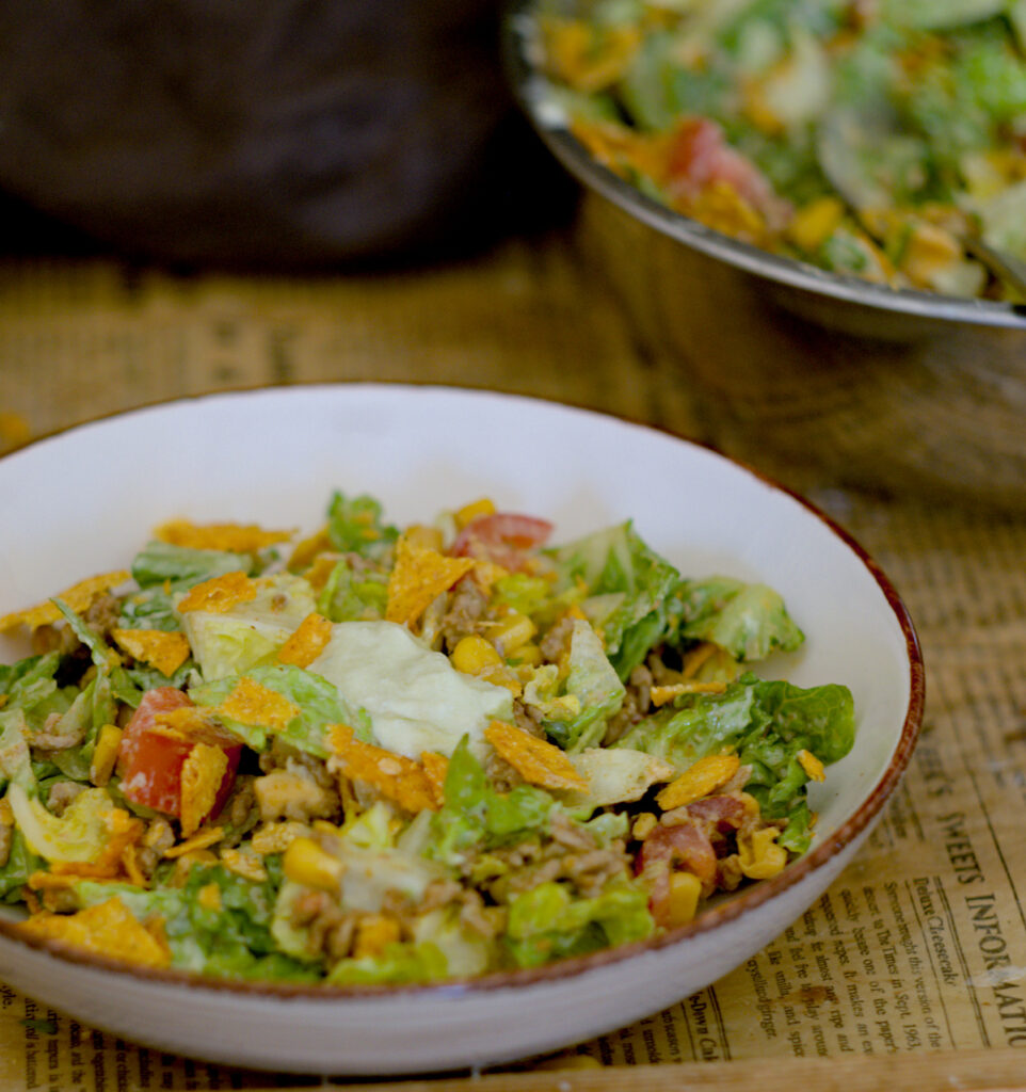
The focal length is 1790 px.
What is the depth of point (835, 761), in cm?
34.9
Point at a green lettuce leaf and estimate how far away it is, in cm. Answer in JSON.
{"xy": [757, 739], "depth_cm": 35.2}
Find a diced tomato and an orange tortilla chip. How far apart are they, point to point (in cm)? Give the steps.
Diced tomato: pixel (166, 755), depth ≈ 32.9 cm
Orange tortilla chip: pixel (101, 933), depth ≈ 30.0 cm
Difference in the image plane ≈ 2.7 cm
Depth difference = 32.9 − 30.0 = 2.9 cm
Total distance = √(difference in the image plane² + depth difference²) = √(2.7² + 2.9²) = 4.0 cm
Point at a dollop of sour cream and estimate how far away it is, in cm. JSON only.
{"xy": [410, 689], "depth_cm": 33.5}
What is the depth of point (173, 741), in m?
0.329
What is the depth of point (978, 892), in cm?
37.2
